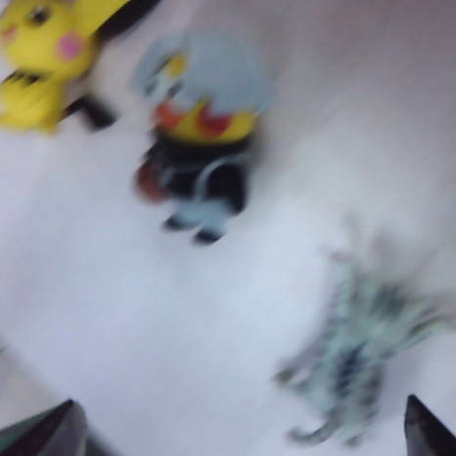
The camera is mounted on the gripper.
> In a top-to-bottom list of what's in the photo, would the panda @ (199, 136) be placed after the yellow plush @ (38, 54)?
Yes
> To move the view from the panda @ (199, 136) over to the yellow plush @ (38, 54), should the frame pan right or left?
Left
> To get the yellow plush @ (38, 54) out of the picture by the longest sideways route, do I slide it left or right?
Right
